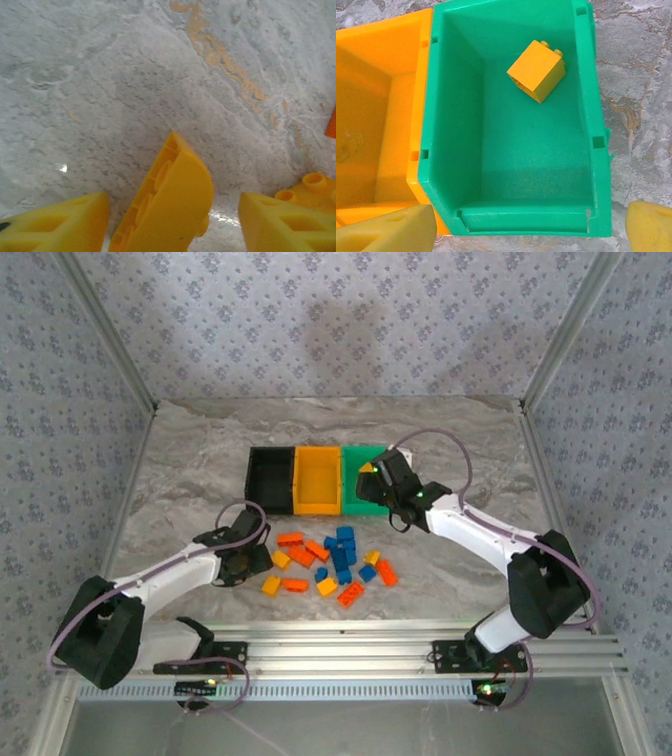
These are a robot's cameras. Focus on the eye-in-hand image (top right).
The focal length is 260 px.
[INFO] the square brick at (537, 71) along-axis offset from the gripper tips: 14.3 cm
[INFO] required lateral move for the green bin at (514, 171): Left
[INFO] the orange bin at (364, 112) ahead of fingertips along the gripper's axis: 16.7 cm
